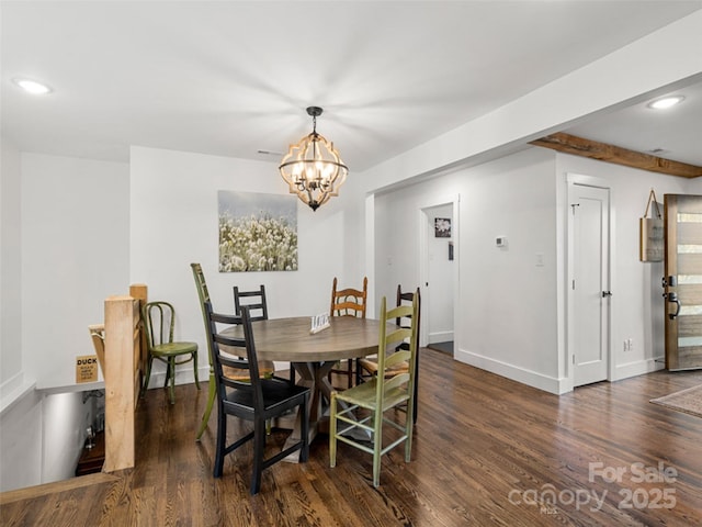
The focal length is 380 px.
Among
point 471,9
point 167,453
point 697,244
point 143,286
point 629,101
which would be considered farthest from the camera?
point 697,244

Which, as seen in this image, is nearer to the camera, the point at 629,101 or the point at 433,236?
the point at 629,101

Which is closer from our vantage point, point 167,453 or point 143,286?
point 167,453

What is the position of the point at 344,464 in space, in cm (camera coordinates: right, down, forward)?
(-4, 127, 237)

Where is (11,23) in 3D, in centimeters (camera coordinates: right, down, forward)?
(-168, -118, 186)

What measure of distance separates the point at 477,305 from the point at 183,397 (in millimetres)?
3347

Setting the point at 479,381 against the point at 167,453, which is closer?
the point at 167,453

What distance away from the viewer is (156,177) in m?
3.94

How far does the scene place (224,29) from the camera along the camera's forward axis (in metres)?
1.92

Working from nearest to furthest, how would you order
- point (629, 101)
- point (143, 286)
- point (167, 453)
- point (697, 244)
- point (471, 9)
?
point (471, 9), point (629, 101), point (167, 453), point (143, 286), point (697, 244)

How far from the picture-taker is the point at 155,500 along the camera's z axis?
2.04 metres

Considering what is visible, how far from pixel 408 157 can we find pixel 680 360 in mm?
3974

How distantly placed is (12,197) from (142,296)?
167cm

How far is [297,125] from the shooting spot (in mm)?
3258

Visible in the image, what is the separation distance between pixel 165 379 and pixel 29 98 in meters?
2.74

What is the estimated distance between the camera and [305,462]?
7.84 ft

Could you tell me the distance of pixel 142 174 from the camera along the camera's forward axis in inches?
153

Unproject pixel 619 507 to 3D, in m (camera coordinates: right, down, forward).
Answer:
(1.39, 1.26, 1.95)

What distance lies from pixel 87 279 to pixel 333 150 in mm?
3481

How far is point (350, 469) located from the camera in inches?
91.1

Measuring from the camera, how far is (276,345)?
2348mm

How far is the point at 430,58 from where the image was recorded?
2.19m

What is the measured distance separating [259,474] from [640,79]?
2.96 m
